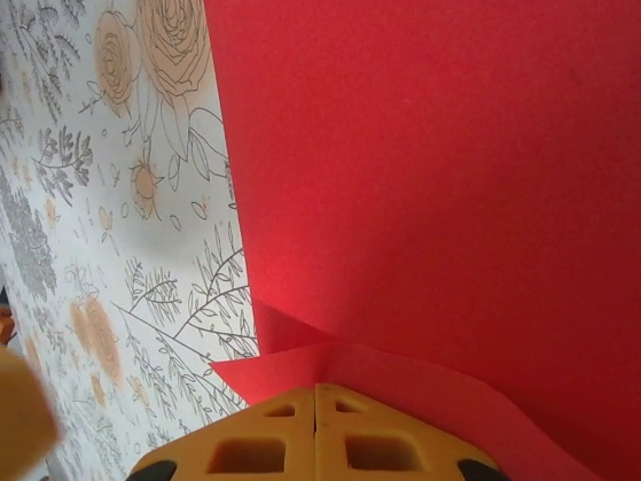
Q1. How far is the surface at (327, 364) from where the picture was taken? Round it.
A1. 9 cm

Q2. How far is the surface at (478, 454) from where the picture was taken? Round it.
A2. 7 cm

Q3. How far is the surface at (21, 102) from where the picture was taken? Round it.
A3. 24 cm

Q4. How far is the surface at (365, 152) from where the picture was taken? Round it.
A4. 7 cm

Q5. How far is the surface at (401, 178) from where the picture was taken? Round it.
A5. 7 cm

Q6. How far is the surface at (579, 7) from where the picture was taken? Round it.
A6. 5 cm

